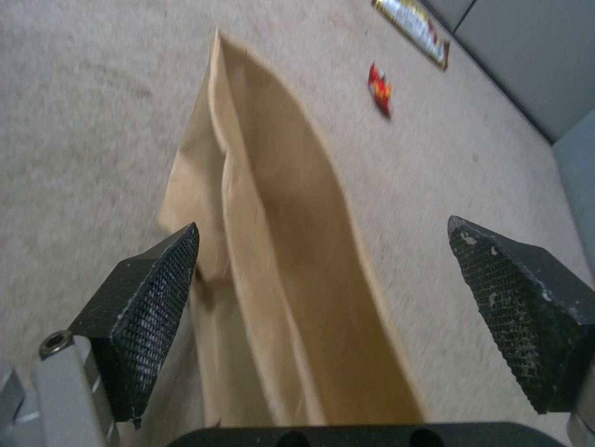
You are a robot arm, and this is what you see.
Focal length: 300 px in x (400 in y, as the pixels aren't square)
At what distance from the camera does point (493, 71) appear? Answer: About 90.1 centimeters from the camera.
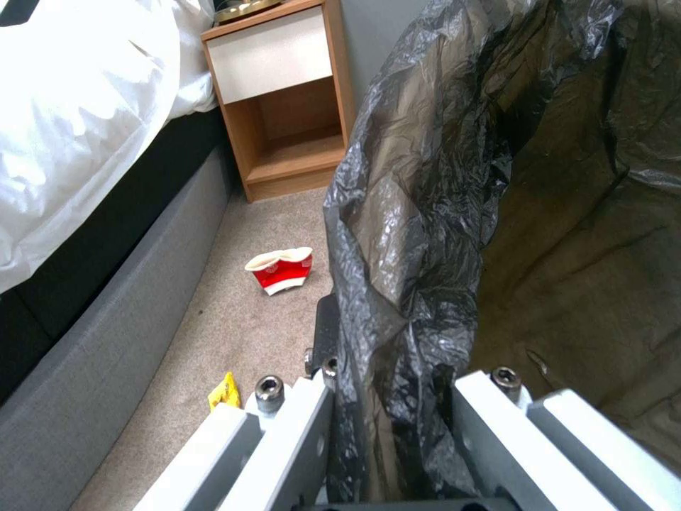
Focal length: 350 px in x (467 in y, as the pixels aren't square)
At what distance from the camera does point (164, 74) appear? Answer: About 74.9 centimeters from the camera.
